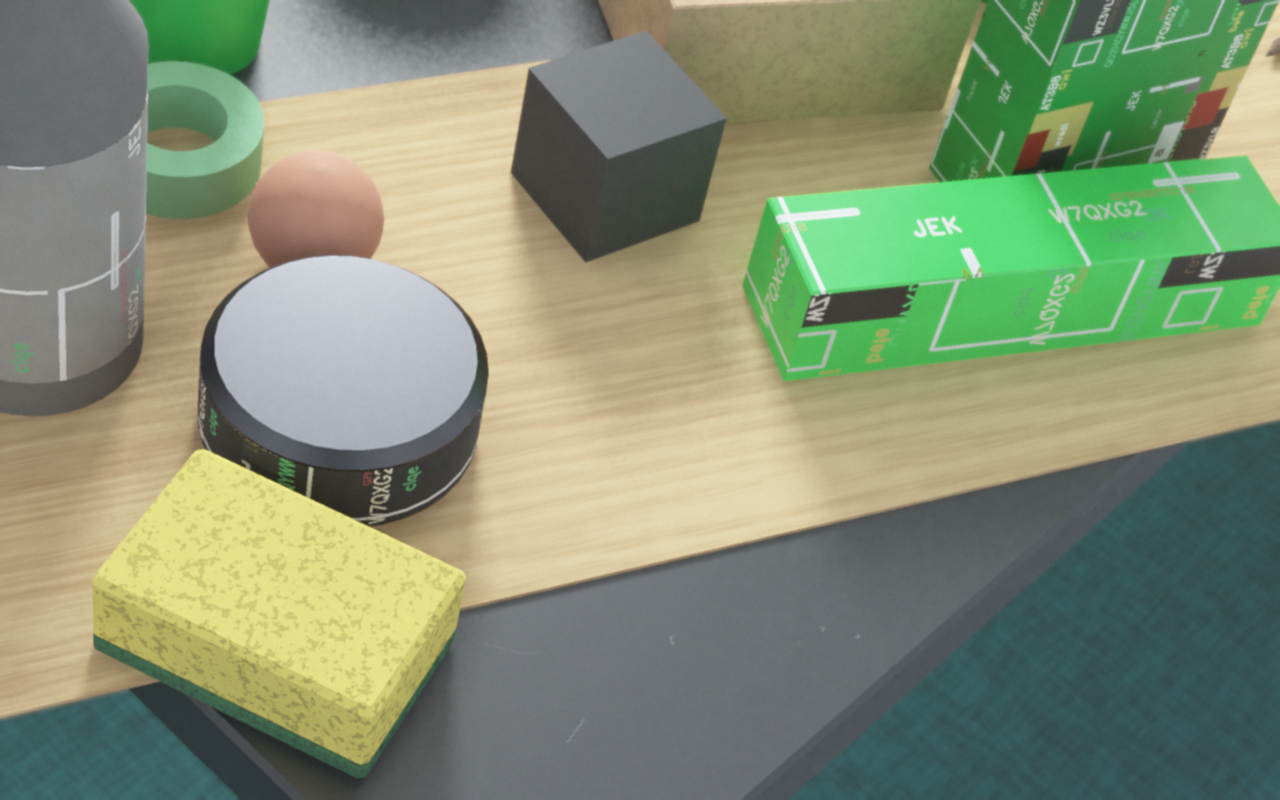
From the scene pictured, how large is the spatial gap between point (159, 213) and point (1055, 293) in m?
0.29

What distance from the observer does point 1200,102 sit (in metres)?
0.82

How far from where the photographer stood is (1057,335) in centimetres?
78.5

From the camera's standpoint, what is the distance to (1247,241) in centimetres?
78.1

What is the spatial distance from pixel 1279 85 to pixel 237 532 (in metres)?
0.47

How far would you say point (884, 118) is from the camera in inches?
33.74

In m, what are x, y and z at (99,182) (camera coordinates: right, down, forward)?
(-0.148, -0.059, 0.641)

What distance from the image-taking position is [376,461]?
2.194 ft

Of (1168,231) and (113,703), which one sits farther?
(113,703)

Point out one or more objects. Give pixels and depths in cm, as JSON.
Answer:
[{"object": "ball", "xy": [315, 209], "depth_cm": 72.3}]

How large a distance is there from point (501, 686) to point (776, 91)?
0.882ft

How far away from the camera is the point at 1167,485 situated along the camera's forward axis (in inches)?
78.26

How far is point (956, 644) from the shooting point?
0.73 metres

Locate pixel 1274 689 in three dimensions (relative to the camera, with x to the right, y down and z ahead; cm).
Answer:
(50.3, 22.9, 186.1)

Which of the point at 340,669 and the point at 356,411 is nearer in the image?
the point at 340,669

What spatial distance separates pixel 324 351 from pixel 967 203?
0.22 metres

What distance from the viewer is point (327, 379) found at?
68.2 cm

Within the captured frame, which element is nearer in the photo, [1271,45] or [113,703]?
[1271,45]
